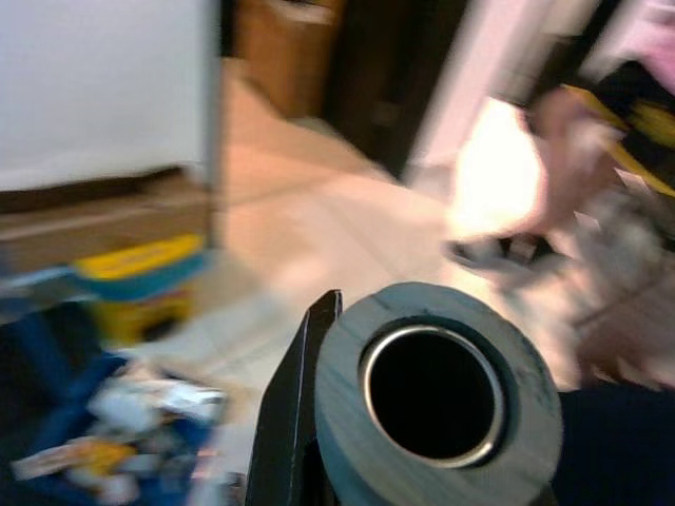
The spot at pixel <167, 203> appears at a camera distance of 0.850 meters.
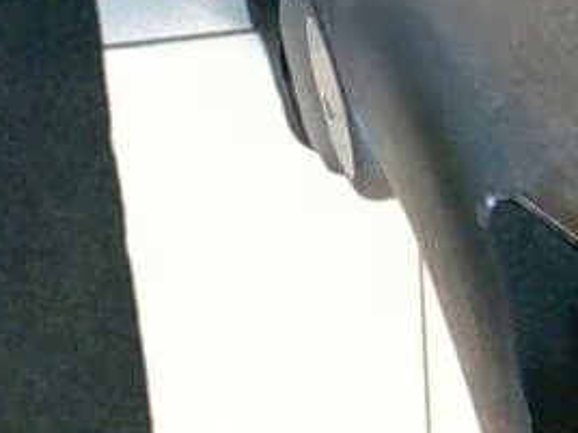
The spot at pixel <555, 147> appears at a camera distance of 0.138 meters.
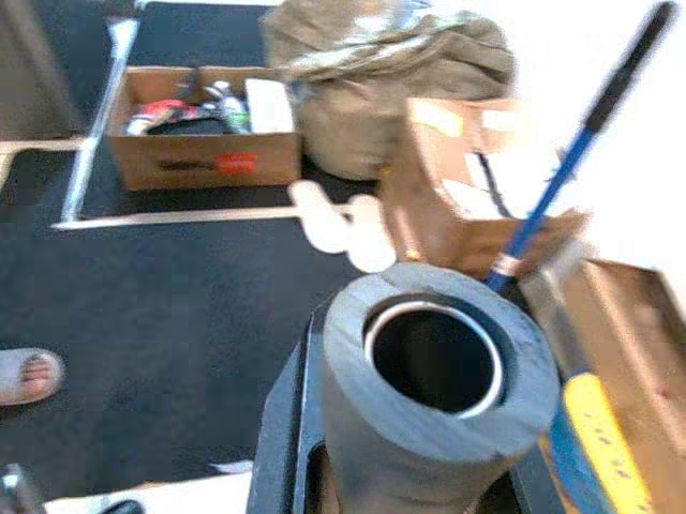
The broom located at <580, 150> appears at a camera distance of 0.389 meters.
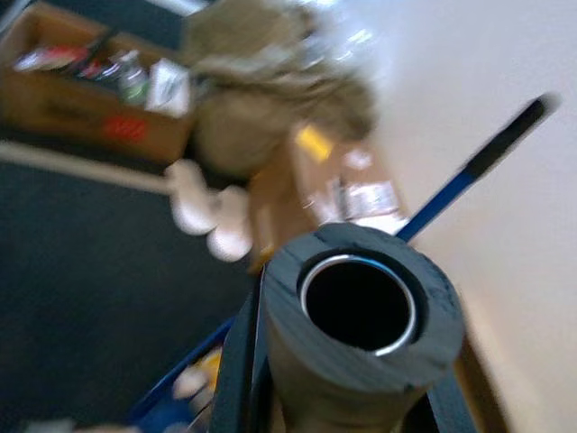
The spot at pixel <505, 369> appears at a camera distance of 0.674 meters.
